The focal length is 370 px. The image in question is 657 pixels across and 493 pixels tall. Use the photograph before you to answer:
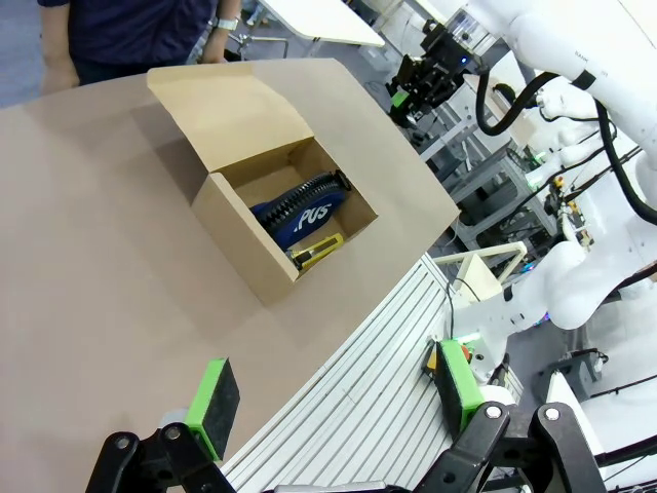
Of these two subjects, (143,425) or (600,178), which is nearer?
(143,425)

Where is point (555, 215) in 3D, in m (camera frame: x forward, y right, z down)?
(2.243, 1.572, -0.256)

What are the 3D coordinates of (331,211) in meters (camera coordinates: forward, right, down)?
(0.622, 0.005, -0.069)

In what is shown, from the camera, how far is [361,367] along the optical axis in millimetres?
737

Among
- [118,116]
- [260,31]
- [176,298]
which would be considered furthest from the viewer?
[260,31]

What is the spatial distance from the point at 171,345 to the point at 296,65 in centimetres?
76.4

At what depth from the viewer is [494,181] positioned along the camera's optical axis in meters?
2.491

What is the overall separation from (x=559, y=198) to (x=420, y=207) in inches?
83.94

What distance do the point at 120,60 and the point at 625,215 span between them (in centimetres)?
266.3

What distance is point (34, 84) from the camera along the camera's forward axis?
1.215 m

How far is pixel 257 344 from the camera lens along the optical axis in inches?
19.17

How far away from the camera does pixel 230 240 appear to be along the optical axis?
1.650 ft

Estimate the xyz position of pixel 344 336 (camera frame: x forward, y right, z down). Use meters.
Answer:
(0.581, 0.025, 0.133)

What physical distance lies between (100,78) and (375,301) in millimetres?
699

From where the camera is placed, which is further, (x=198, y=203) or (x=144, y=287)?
(x=198, y=203)

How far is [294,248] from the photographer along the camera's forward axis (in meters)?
0.608

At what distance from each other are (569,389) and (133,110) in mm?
1465

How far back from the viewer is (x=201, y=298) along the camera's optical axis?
0.470m

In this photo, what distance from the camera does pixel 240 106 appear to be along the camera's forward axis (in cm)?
56.3

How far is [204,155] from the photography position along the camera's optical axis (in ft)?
1.546

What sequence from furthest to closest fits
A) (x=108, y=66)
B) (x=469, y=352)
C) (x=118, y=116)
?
(x=469, y=352)
(x=108, y=66)
(x=118, y=116)

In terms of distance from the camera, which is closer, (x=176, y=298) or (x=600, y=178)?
(x=176, y=298)

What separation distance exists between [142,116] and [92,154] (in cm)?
12.1
